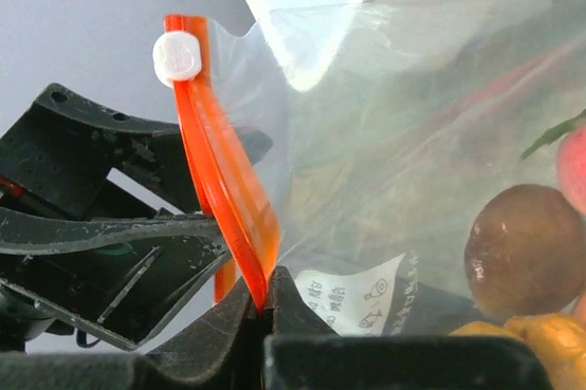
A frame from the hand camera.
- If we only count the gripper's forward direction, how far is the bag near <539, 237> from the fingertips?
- 7.0cm
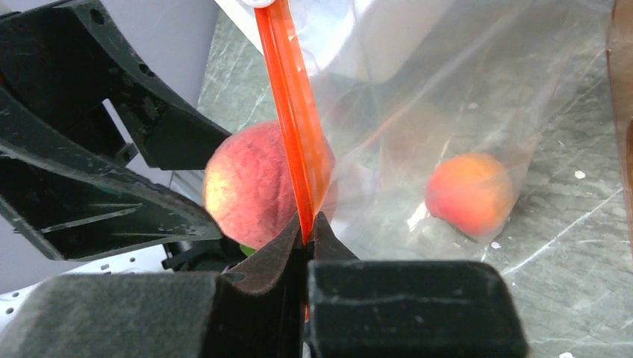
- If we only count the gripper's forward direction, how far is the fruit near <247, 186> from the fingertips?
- 0.9cm
